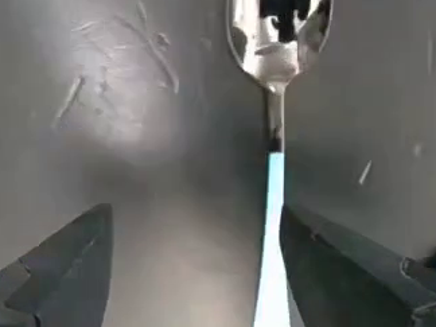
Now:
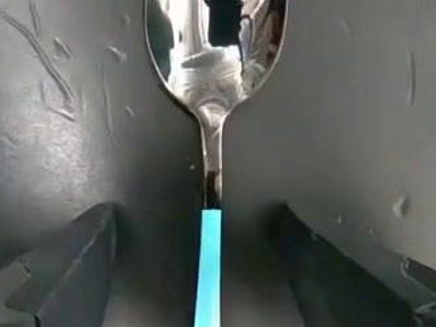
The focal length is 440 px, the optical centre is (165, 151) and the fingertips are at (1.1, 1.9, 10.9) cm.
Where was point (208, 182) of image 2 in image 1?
[272, 135]
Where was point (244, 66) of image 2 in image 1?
[299, 51]
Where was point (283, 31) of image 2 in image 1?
[328, 25]
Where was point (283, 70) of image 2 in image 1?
[331, 49]
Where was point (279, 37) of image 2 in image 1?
[325, 28]
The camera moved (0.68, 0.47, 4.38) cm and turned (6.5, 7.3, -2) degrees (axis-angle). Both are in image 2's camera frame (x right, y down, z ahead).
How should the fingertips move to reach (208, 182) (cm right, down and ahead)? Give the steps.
Same point in image 1: (272, 135)
Lens distortion: small
Without the rotation = (272, 135) rotated by (-6.5, -7.3, 2) degrees = (214, 188)
Disparity in x = 214 − 208 = 6 px, too small to triangulate
Depth ≈ 10.8 cm
Right of the camera = (x − centre x) × depth ÷ focal length = (208 − 165) × 10.8 ÷ 440 = 1.1 cm
Down from the camera = (y − centre y) × depth ÷ focal length = (182 − 151) × 10.8 ÷ 440 = 0.8 cm
From the fingertips = (right, down, depth) − fingertips = (1.1, 0.8, 10.8) − (1.1, 1.9, 10.9) = (0.0, -1.1, -0.1) cm
Between the fingers? maybe
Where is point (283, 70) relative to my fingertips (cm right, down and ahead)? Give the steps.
Same point in image 1: (331, 49)
Lens distortion: small
Without the rotation = (331, 49) rotated by (-6.5, -7.3, 2) degrees = (270, 108)
Disparity in y = 108 − 70 = 38 px
Pixels from centre = 108 − 151 = -43 px
Depth = (focal length × move down − pixels from centre × move ahead) ÷ disparity = (440 × 0.47 − (-43) × 4.38) ÷ 38 = (206.8 − (-188.34)) ÷ 38 = 395.14 ÷ 38 = 10.4 cm
Right of the camera = (x − centre x) × depth ÷ focal length = (283 − 165) × 10.4 ÷ 440 = 2.8 cm
Down from the camera = (y − centre y) × depth ÷ focal length = (70 − 151) × 10.4 ÷ 440 = -1.9 cm
From the fingertips = (right, down, depth) − fingertips = (2.8, -1.9, 10.4) − (1.1, 1.9, 10.9) = (1.7, -3.8, -0.5) cm
Between the fingers? no
